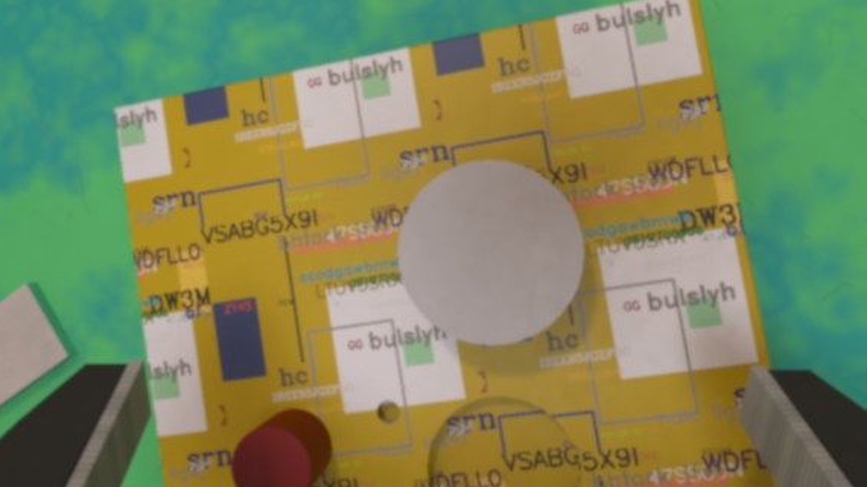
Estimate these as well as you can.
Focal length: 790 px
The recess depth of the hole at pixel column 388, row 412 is 0.2 inches.
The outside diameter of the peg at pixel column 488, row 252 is 1.5 inches.
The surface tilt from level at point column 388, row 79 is 0°.
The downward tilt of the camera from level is 83°.
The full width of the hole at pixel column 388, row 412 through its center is 0.2 inches.
